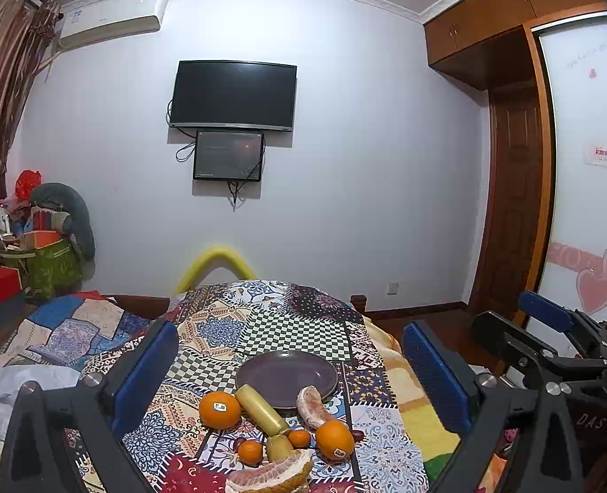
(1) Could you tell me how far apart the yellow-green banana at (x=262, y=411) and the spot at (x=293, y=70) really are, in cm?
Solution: 165.8
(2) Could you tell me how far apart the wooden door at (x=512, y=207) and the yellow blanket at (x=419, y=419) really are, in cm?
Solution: 201.6
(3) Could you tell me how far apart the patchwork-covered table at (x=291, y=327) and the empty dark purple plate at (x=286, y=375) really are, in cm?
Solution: 21.2
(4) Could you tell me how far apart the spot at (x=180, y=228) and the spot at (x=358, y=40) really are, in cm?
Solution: 175.1
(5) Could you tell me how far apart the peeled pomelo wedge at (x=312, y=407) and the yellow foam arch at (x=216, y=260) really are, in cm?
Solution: 135.0
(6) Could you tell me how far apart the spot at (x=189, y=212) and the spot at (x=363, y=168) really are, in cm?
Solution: 113.1
